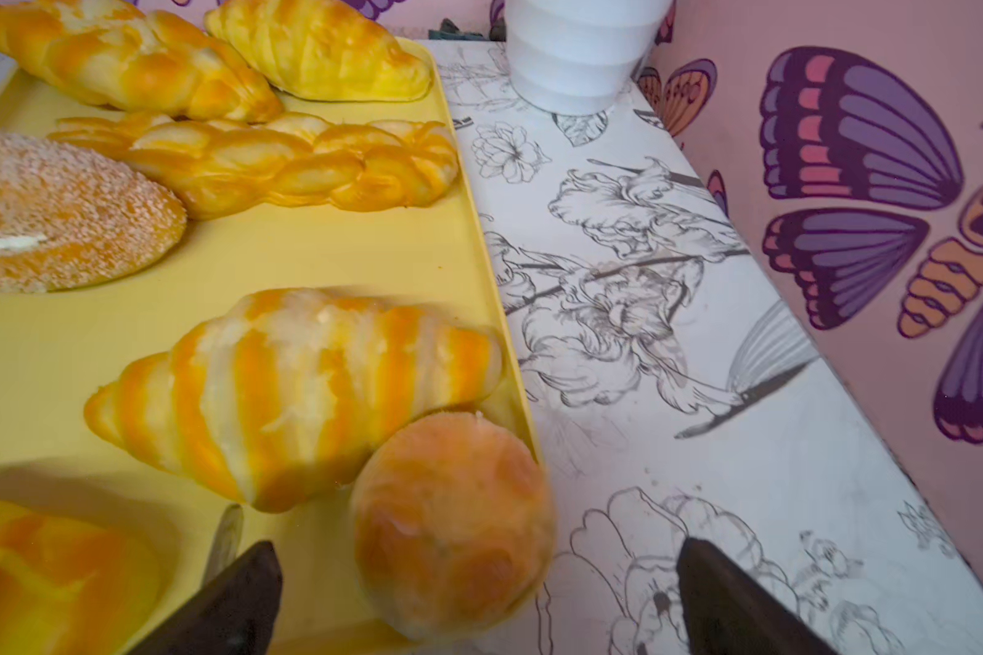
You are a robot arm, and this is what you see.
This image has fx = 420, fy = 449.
Input: Hey, is the round roll seen at column 452, row 525 within 0.53 in of your fingertips right now?
A. No
B. Yes
Output: A
